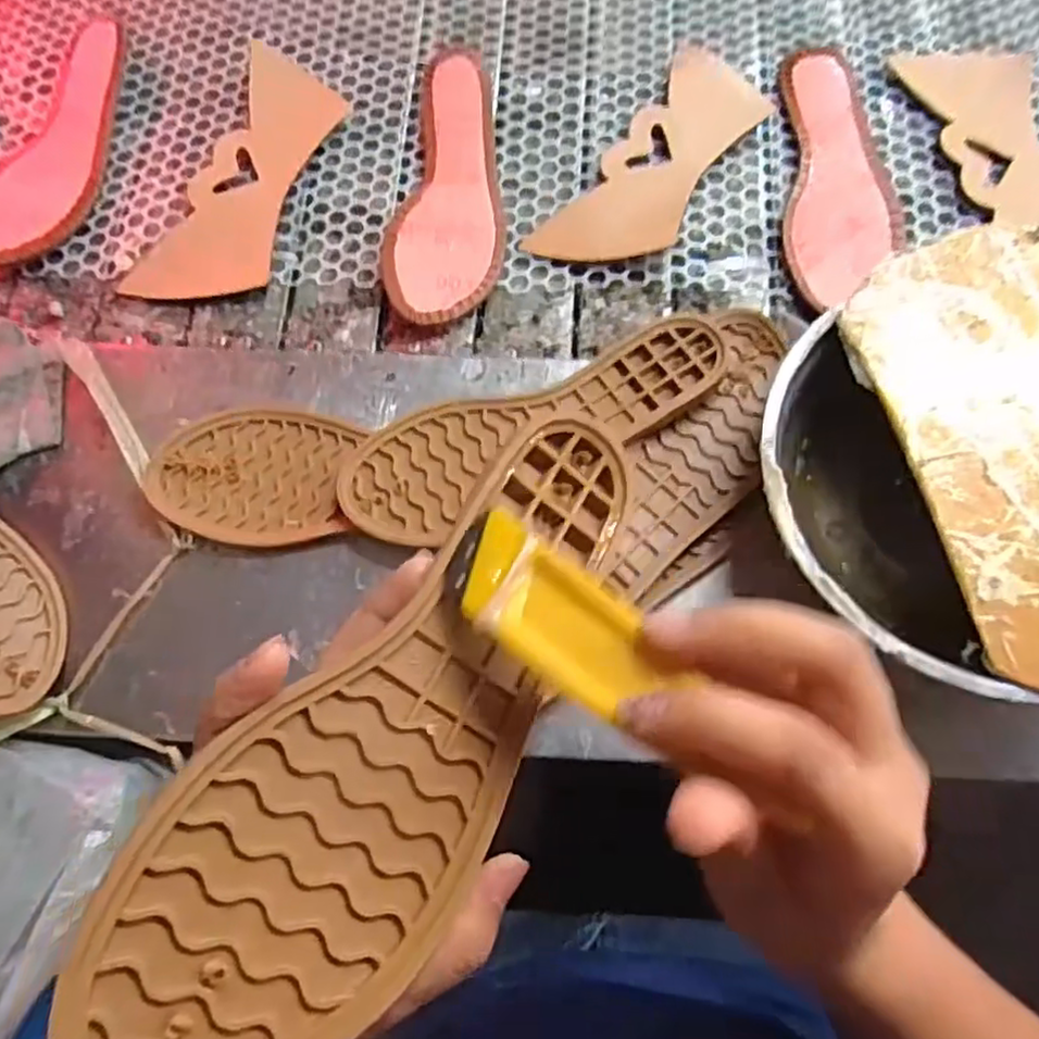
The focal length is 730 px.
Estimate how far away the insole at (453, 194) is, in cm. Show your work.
Edge pixels: (477, 55), (408, 322)
Physical size ≈ 19.3 cm
Size in the image = sqrt((477 - 408)^2 + (322 - 55)^2) = 276 px
Depth = focal length * physical size / size in the image = 730 * 19.3 / 276 = 51.0 cm
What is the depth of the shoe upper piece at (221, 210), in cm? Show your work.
Edge pixels: (280, 51), (144, 300)
Physical size ≈ 20.6 cm
Size in the image = sqrt((280 - 144)^2 + (300 - 51)^2) = 284 px
Depth = focal length * physical size / size in the image = 730 * 20.6 / 284 = 53.0 cm
